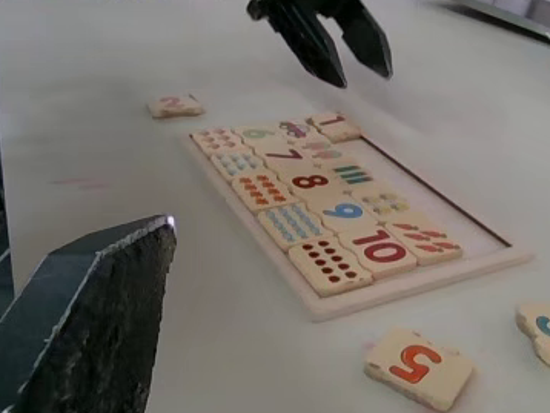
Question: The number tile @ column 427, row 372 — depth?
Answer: approximately 21.9 cm

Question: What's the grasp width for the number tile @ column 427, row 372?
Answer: approximately 3.5 cm

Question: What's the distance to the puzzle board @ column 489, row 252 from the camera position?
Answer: approximately 30.2 cm

